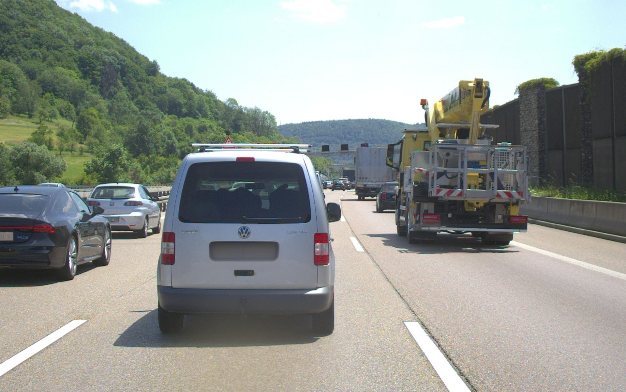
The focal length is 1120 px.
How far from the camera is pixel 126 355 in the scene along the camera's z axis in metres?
9.87

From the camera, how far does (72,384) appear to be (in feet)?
27.7

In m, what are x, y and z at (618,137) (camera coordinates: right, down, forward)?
(10.77, -1.88, 39.14)

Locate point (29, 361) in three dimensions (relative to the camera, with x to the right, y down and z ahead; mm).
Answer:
(-2407, 1430, 9540)

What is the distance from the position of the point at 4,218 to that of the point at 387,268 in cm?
689

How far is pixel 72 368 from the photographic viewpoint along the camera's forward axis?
915 centimetres

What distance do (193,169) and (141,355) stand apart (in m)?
1.75

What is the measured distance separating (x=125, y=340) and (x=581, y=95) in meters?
41.9

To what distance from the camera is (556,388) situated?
27.3 feet

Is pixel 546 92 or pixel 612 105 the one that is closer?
pixel 612 105

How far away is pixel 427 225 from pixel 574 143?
26.9 metres

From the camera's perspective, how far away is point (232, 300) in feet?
33.0

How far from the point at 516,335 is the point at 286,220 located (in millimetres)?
2697

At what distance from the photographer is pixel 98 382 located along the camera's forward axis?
8.50 metres

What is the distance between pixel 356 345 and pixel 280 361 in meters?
1.23

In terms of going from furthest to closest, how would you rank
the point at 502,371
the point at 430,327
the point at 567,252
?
the point at 567,252
the point at 430,327
the point at 502,371

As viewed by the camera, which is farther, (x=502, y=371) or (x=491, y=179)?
(x=491, y=179)

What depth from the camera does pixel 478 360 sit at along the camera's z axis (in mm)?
9697

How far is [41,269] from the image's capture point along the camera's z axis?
51.3ft

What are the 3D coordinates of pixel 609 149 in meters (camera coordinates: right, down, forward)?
(10.70, -1.52, 39.99)

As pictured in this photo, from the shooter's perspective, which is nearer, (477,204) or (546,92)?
(477,204)

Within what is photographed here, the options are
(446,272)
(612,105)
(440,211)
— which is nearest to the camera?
(446,272)

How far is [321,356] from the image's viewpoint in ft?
32.6
